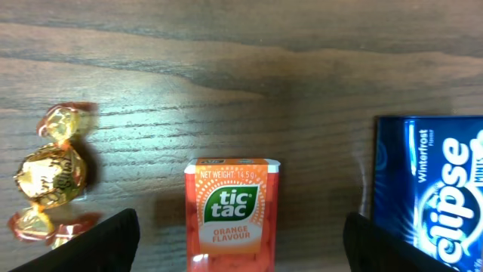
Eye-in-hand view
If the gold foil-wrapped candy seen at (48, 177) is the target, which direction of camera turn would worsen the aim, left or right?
right

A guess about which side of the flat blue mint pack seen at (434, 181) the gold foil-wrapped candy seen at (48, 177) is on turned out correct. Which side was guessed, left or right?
left

